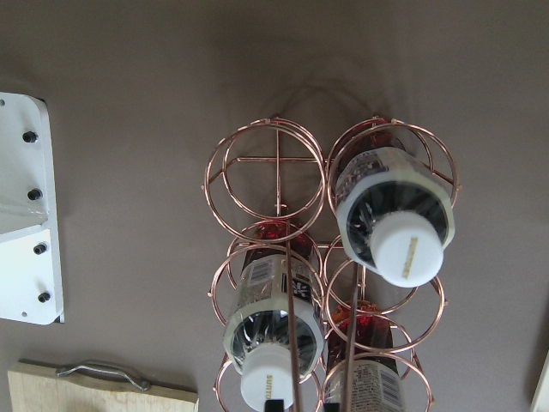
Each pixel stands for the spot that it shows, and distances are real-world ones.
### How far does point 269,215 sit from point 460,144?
19.2 centimetres.

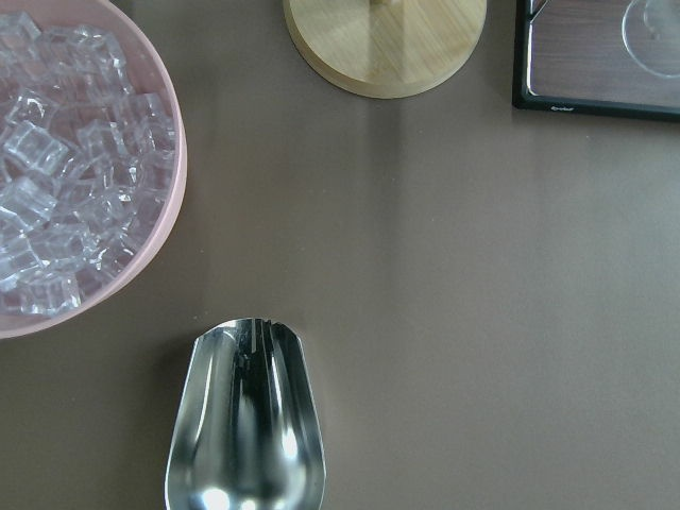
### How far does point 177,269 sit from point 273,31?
19.0 centimetres.

